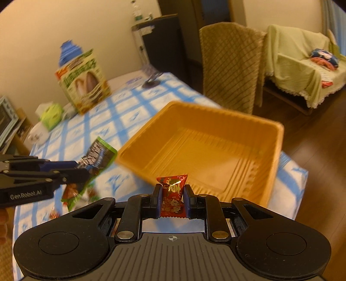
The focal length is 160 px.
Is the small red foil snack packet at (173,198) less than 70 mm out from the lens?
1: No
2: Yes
1: No

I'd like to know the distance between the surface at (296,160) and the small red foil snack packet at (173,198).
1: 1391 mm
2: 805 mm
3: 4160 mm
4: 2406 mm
1: 1391 mm

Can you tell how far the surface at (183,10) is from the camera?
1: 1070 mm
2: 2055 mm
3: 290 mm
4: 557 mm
2: 2055 mm

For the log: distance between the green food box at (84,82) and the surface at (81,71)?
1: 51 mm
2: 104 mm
1: 51 mm

